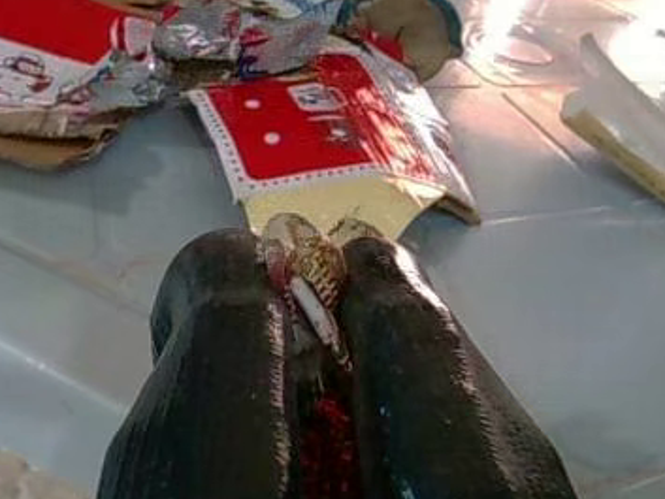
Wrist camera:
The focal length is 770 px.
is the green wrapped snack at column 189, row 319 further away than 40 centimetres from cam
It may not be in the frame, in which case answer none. none
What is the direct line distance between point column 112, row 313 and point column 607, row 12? around 57.3 centimetres
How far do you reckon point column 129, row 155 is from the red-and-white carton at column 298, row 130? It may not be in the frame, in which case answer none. around 6.7 centimetres
